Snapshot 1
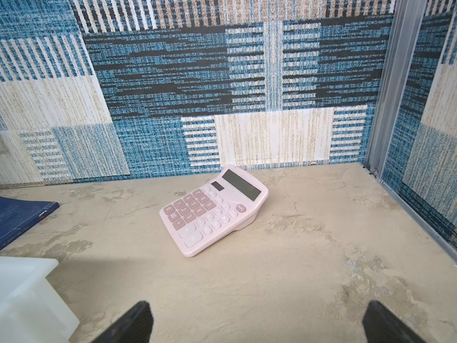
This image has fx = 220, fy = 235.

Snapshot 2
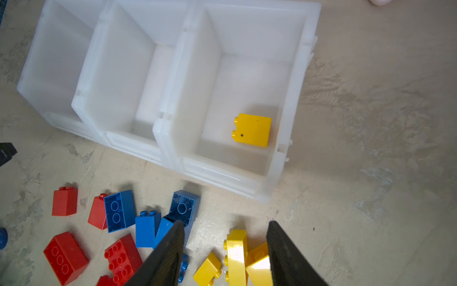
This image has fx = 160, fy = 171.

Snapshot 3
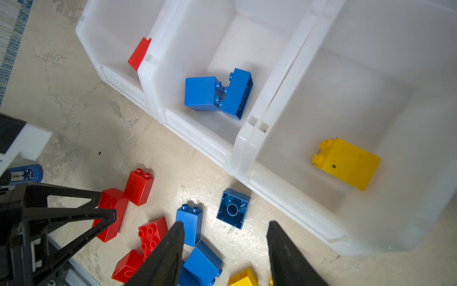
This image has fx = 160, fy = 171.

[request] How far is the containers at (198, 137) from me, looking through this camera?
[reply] 18.1 centimetres.
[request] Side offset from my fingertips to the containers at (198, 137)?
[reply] Left: 2.9 centimetres.
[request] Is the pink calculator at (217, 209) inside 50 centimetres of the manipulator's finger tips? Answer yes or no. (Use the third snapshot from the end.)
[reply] Yes.
